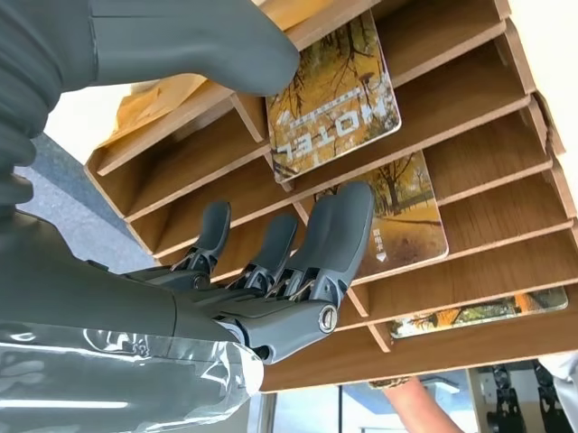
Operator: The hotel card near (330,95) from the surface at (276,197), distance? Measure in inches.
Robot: About 2.0 inches.
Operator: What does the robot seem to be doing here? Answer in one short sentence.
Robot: It seems to be reaching to take a card from a slotted wooden rack or put one into it.
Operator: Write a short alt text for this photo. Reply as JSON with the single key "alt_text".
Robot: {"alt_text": "A dark grey robotic hand in front of a wooden rack with slots holding a few cards printed with autumn trees."}
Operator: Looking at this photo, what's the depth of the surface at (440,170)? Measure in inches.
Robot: 6.0 inches.
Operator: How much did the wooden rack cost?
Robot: The photo doesn't show what the rack cost, so I can't tell.
